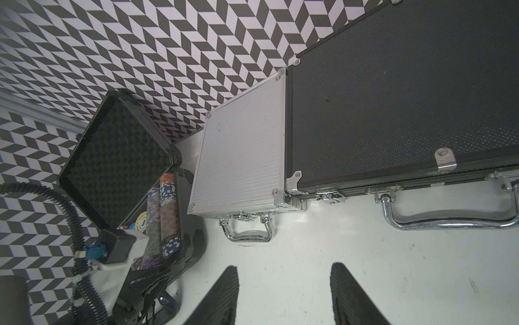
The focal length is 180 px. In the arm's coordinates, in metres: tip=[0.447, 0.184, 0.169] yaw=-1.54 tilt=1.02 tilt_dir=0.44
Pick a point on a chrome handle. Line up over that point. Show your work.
Chrome handle: at (255, 236)
Going straight down, the gripper lands at: (322, 264)
Error right in the picture ≈ -0.113 m
Error up in the picture ≈ 0.031 m
Picture right, in the arm's axes = (cos(yaw), sin(yaw)) = (cos(-1.54), sin(-1.54)) = (0.031, -1.000)
Picture up, in the arm's axes = (-sin(yaw), cos(yaw)) = (1.000, 0.031)
Move = error right × picture right + error up × picture up = -0.113 × (0.031, -1.000) + 0.031 × (1.000, 0.031) = (0.027, 0.114) m
Target = tip + move = (0.447, 0.184) + (0.027, 0.114) = (0.474, 0.298) m
Distance to move = √(0.027² + 0.114²) = 0.117 m
Lined up before moving (within 0.02 m)? 0.117 ≥ 0.02, so no
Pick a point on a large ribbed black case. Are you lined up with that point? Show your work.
Large ribbed black case: at (406, 86)
Going straight down, the gripper lands at: (322, 264)
Error right in the picture ≈ 0.104 m
Error up in the picture ≈ 0.149 m
Picture right, in the arm's axes = (cos(yaw), sin(yaw)) = (cos(-1.54), sin(-1.54)) = (0.031, -1.000)
Picture up, in the arm's axes = (-sin(yaw), cos(yaw)) = (1.000, 0.031)
Move = error right × picture right + error up × picture up = 0.104 × (0.031, -1.000) + 0.149 × (1.000, 0.031) = (0.152, -0.099) m
Target = tip + move = (0.447, 0.184) + (0.152, -0.099) = (0.599, 0.085) m
Distance to move = √(0.152² + (-0.099)²) = 0.181 m
Lined up (within 0.02 m)? 0.181 ≥ 0.02, so no
